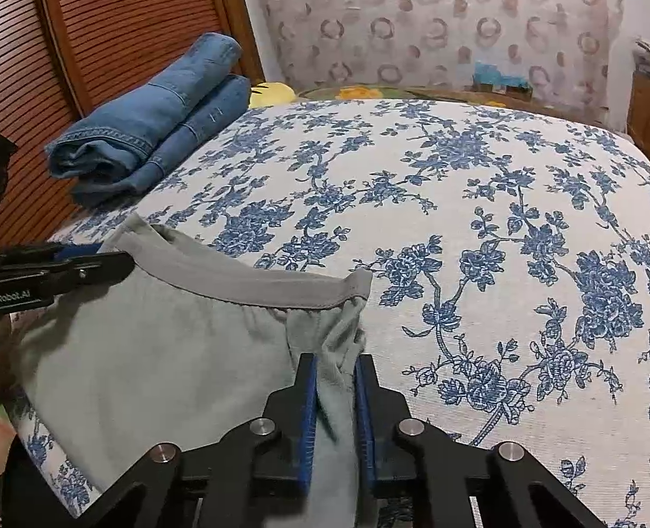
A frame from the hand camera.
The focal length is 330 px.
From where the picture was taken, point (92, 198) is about 12.2 in away.
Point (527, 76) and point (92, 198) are 79.3 in apart.
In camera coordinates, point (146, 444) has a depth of 4.4 in.
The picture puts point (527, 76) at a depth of 54.7 in.
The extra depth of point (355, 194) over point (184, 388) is 3.5 in.
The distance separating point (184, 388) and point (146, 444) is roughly 1.3 in.
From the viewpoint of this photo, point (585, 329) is 4.6 in away.
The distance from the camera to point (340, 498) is 3.5 in.
